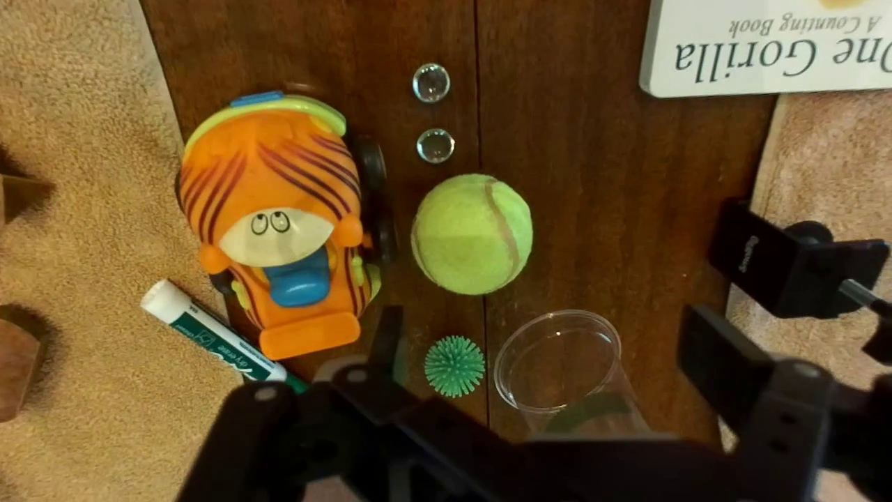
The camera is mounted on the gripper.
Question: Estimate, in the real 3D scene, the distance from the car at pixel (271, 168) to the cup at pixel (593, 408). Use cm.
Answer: 21.7 centimeters

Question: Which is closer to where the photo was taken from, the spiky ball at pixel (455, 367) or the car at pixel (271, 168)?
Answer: The car

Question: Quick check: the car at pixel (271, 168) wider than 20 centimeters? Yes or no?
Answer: No

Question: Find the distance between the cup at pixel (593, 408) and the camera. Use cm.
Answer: 29.5 centimeters

